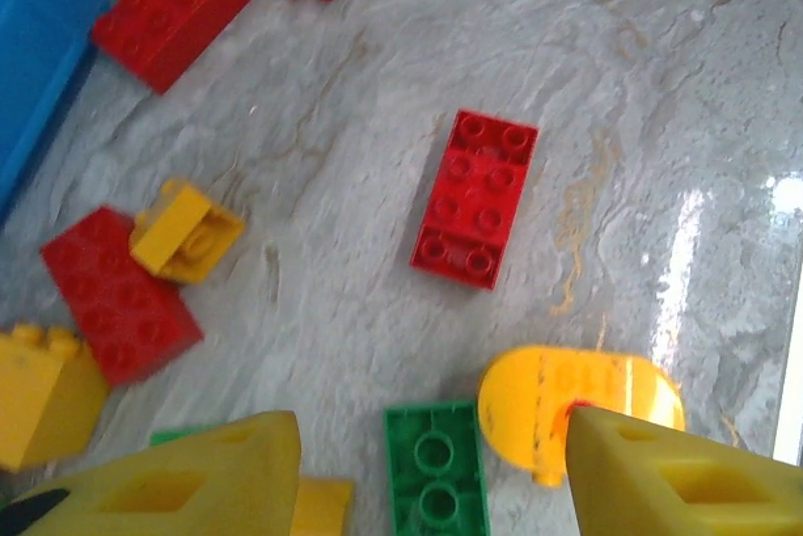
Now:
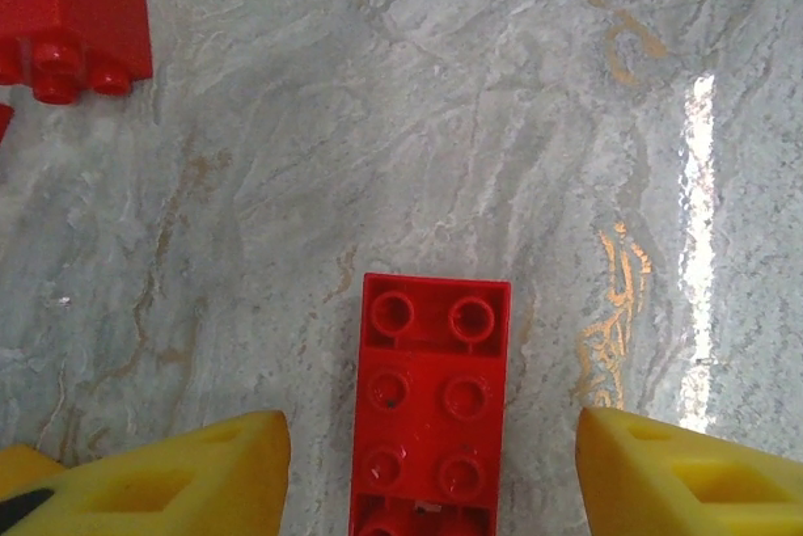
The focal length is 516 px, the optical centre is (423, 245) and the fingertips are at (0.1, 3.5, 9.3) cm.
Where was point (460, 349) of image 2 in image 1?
[503, 157]
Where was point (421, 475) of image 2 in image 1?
[467, 217]
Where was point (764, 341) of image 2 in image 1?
[674, 211]
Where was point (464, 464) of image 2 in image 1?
[493, 212]
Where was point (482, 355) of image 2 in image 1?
[515, 163]
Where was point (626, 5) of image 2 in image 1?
[630, 18]
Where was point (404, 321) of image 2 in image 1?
[477, 131]
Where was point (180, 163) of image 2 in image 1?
[350, 45]
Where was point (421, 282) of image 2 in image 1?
[489, 118]
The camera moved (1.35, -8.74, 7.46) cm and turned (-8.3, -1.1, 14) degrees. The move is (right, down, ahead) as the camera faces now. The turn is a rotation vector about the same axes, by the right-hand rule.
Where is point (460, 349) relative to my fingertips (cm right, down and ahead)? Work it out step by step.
In image 1: (503, 157)
Lens distortion: small
With the camera's turn undone = (503, 157) rotated by (8.3, 1.1, -14) degrees = (482, 59)
Shift in y = 59 - 349 = -290 px
Pixels from centre = 59 - 245 = -186 px
Depth = (focal length × move down - pixels from centre × move ahead) / shift = (516 × (-8.74) - (-186) × 7.46) / (-290) = (-4509.84 - (-1387.56)) / (-290) = -3122.28 / (-290) = 10.8 cm
Right of the camera = (x - centre x) × depth / focal length = (460 - 423) × 10.8 / 516 = 0.8 cm
Down from the camera = (y - centre y) × depth / focal length = (349 - 245) × 10.8 / 516 = 2.2 cm
From the fingertips = (right, down, depth) - fingertips = (0.8, 2.2, 10.8) - (0.1, 3.5, 9.3) = (0.7, -1.3, 1.5) cm
Between the fingers? no
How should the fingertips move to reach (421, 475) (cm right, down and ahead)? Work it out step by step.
In image 1: (467, 217)
Lens distortion: small
With the camera's turn undone = (467, 217) rotated by (8.3, 1.1, -14) degrees = (460, 130)
Shift in y = 130 - 475 = -345 px
Pixels from centre = 130 - 245 = -115 px
Depth = (focal length × move down - pixels from centre × move ahead) / shift = (516 × (-8.74) - (-115) × 7.46) / (-345) = (-4509.84 - (-857.9)) / (-345) = -3651.94 / (-345) = 10.6 cm
Right of the camera = (x - centre x) × depth / focal length = (421 - 423) × 10.6 / 516 = 0.0 cm
Down from the camera = (y - centre y) × depth / focal length = (475 - 245) × 10.6 / 516 = 4.7 cm
From the fingertips = (right, down, depth) - fingertips = (0.0, 4.7, 10.6) - (0.1, 3.5, 9.3) = (-0.1, 1.2, 1.3) cm
Between the fingers? maybe
